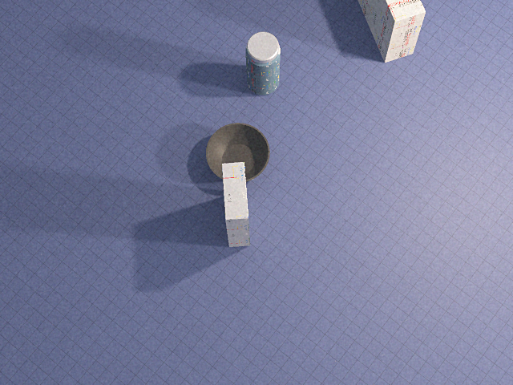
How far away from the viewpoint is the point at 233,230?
169.9 centimetres

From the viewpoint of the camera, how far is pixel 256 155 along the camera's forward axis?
184.8 centimetres

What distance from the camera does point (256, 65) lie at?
1.770 metres

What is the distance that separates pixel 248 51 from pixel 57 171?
0.427 m

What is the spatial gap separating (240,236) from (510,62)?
642 millimetres

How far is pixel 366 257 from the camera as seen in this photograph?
1.790 m

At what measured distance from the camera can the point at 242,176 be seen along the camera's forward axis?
166.1cm

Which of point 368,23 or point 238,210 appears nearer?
point 238,210

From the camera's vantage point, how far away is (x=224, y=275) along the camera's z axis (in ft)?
5.848

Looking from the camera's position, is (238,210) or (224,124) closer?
(238,210)

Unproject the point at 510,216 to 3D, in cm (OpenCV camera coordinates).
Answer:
(46.8, 4.4, 181.2)

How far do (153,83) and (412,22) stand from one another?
1.664 feet

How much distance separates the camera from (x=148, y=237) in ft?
5.929

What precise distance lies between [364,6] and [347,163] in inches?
12.65

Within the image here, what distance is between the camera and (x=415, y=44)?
1.881 metres

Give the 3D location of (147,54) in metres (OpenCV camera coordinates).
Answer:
(-0.214, -0.269, 1.925)

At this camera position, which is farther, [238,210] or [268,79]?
[268,79]
